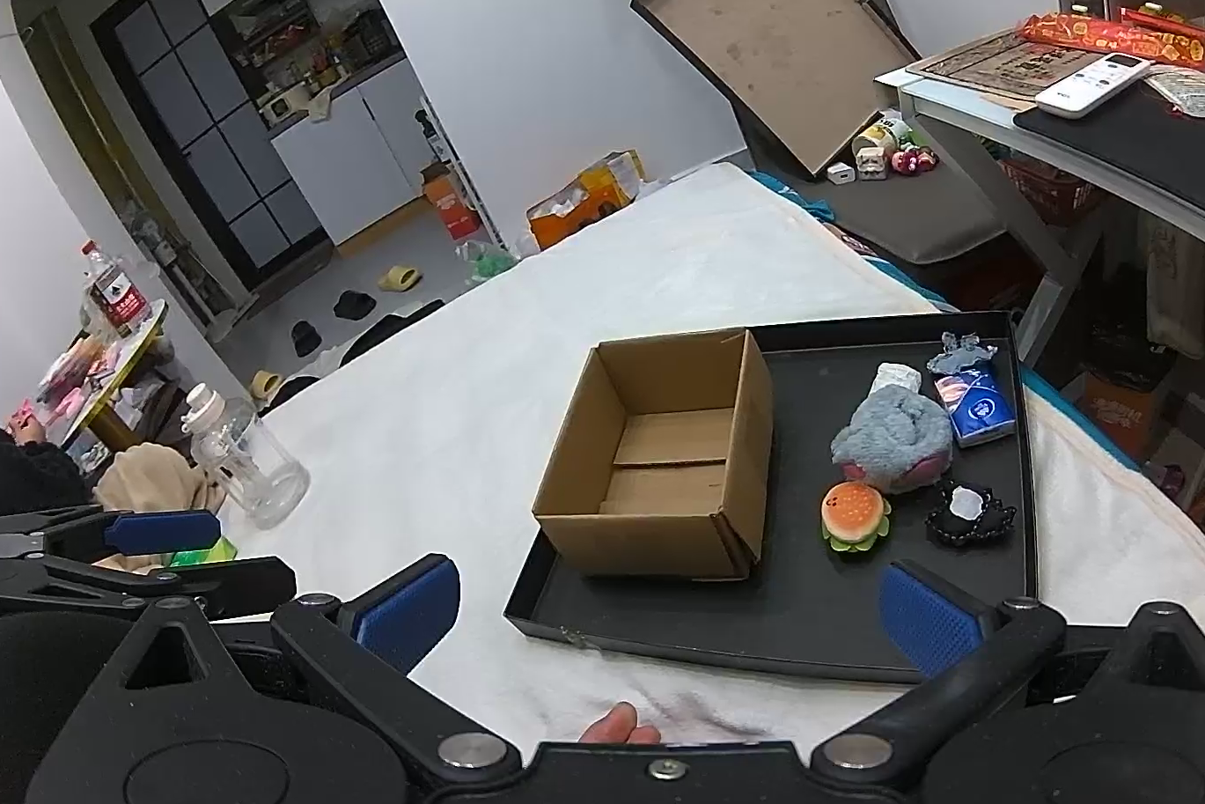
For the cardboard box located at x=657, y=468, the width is 17.9 centimetres.
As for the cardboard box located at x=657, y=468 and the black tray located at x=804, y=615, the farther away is the cardboard box.
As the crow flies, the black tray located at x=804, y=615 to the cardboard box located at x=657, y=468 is 20.7 centimetres.
